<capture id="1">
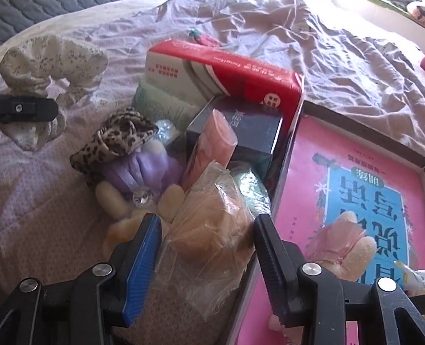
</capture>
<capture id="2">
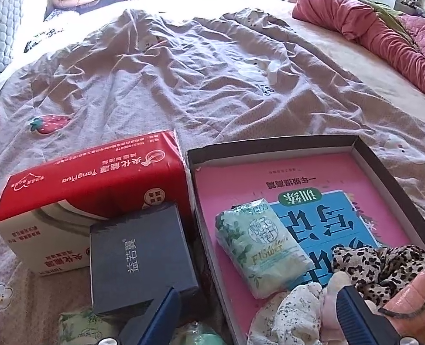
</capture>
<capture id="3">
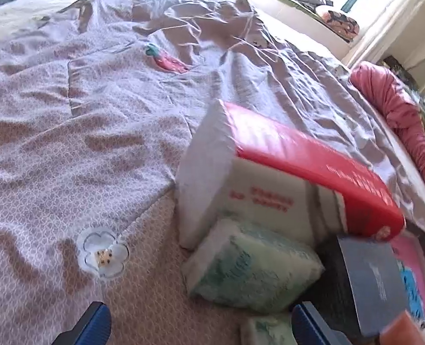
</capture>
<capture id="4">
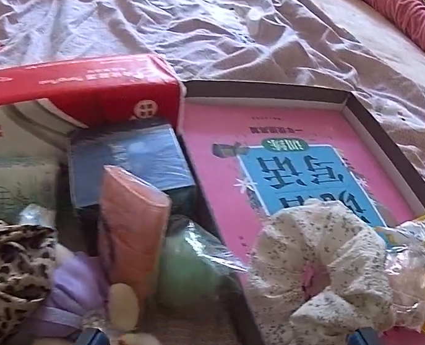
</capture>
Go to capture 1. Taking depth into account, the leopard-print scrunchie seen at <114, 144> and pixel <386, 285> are 6.7 in apart.
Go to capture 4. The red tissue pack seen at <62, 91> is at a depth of 9.7 in.
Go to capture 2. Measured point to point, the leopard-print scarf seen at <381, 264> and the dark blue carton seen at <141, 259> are 7.4 in apart.
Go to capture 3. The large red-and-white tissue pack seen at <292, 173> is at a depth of 5.5 in.
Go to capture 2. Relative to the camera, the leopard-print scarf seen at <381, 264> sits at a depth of 7.0 in.
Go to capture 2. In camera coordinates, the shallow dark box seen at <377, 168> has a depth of 11.3 in.
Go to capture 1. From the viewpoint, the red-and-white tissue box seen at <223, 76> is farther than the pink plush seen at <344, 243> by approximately 3.8 in.
